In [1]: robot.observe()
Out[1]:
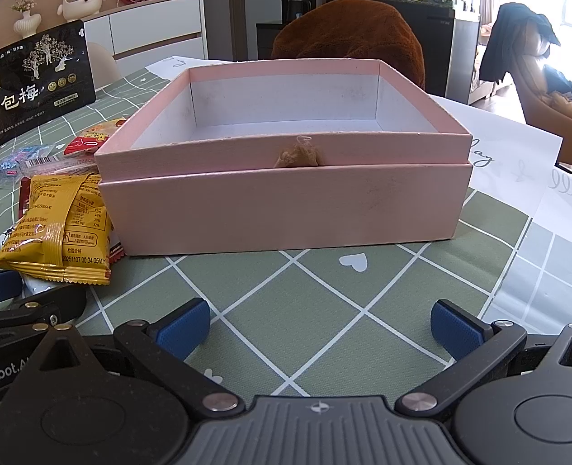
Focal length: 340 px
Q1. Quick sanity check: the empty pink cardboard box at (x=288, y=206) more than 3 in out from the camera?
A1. Yep

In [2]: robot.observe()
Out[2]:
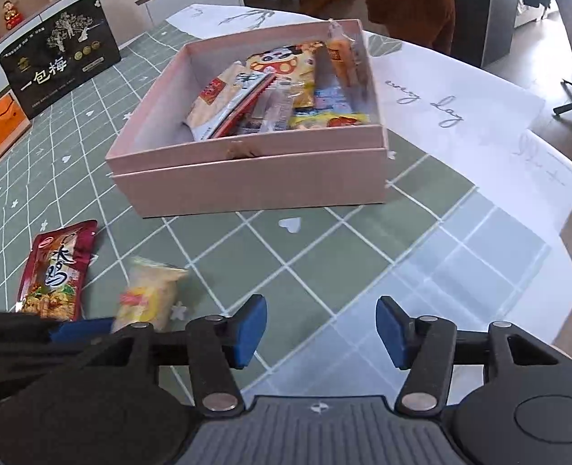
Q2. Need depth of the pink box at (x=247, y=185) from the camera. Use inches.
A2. ~8.9 in

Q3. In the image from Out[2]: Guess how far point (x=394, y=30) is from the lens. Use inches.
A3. ~29.4 in

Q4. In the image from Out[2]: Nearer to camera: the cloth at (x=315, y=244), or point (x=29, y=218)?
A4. The cloth at (x=315, y=244)

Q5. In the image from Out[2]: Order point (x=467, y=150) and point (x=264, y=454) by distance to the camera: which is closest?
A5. Point (x=264, y=454)

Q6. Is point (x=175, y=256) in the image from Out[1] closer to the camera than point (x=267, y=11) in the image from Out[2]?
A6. Yep

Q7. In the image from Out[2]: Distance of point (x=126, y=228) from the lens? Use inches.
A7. ~10.5 in

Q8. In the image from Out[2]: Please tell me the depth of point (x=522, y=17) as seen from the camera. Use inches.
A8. ~71.6 in

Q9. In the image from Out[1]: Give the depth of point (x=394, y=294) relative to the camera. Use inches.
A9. ~6.3 in

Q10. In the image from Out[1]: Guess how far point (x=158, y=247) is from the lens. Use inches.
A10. ~7.3 in

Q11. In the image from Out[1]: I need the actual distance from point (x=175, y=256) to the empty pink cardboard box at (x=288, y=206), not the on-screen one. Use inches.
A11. ~2.9 in

